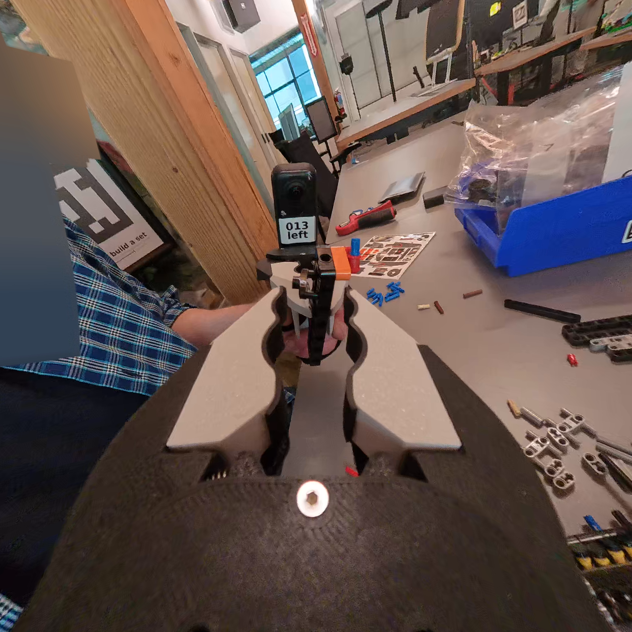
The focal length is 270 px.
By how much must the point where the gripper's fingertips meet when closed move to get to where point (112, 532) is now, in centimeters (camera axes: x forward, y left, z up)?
(-10.4, 3.7, -5.4)

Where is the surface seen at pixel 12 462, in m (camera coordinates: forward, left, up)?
(0.179, 0.205, -0.099)

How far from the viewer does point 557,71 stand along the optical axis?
10.889 feet

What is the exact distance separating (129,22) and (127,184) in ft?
0.895

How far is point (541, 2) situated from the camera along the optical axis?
4.219 meters

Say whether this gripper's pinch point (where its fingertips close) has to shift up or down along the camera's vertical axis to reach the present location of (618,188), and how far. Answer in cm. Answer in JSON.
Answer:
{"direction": "up", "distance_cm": 11.7}

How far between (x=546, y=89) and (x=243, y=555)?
5.027 meters

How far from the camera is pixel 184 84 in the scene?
0.507 meters

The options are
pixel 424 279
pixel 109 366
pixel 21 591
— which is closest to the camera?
pixel 21 591

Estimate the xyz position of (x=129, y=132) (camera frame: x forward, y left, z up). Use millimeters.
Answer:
(513, 360, 354)

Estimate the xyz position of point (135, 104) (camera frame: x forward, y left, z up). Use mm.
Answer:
(484, 330, 386)

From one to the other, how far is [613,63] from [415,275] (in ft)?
9.815

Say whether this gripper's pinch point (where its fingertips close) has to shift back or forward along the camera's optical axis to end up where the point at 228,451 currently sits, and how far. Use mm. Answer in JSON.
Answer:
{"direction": "back", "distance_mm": 90}

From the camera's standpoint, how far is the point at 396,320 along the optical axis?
39.1cm

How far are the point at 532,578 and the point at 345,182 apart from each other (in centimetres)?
133.9

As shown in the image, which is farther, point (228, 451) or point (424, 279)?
point (424, 279)

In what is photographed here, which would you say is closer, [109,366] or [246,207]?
[109,366]

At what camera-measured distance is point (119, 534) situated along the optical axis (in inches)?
1.88

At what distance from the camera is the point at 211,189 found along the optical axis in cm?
56.4

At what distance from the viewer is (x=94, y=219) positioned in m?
0.570

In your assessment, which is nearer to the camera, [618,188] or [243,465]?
[243,465]

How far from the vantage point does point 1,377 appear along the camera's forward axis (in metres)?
0.195

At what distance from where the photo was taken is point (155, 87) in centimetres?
46.5

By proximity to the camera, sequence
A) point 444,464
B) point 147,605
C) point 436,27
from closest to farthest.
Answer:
point 147,605 → point 444,464 → point 436,27

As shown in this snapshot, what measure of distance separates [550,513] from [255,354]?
3.11 inches

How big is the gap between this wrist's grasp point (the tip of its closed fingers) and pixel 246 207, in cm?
55.9

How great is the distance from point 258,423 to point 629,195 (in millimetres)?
431
